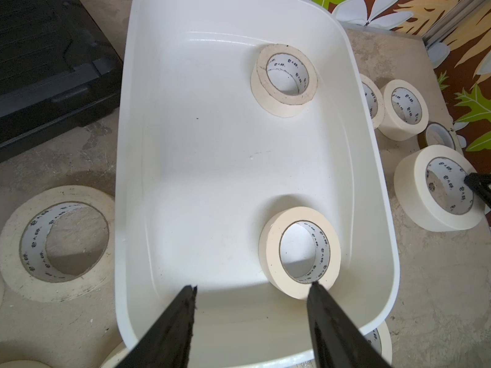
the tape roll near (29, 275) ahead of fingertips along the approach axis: 85 millimeters
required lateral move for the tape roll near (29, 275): Left
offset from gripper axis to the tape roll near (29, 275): 231 millimeters to the left / 88 millimeters down
